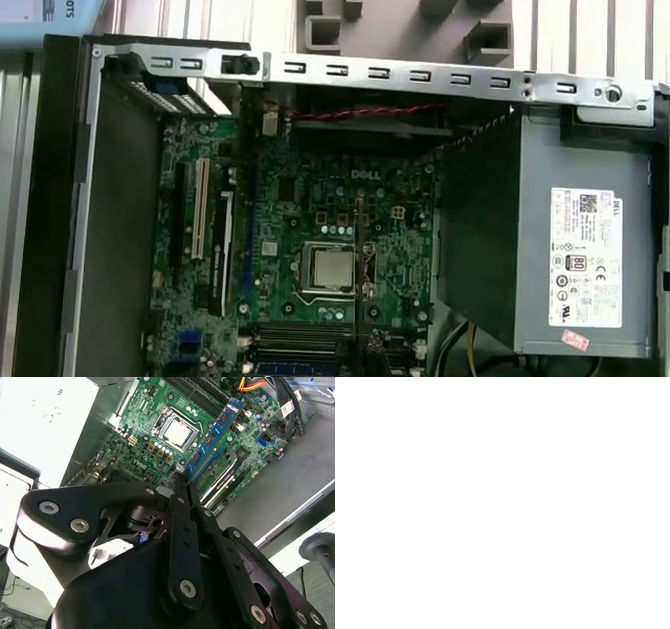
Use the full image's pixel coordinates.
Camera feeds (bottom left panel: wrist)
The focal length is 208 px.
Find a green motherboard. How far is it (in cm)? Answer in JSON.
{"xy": [152, 408], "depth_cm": 32.0}
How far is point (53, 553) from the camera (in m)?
0.072
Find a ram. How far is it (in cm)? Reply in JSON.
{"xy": [215, 432], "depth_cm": 15.3}
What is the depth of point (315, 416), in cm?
30.6
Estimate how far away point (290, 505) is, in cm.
25.9
